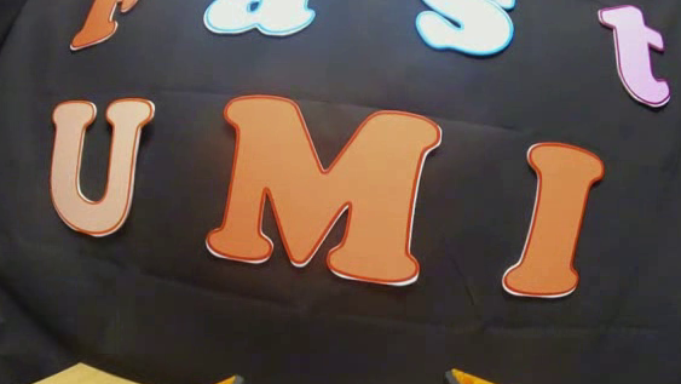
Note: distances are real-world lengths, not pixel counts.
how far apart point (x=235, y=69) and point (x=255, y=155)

18.4 cm

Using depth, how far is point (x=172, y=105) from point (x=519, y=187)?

61.8 cm

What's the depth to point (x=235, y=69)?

62.5 cm

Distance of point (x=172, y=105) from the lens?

62.5 cm

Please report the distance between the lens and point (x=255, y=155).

60.2 cm

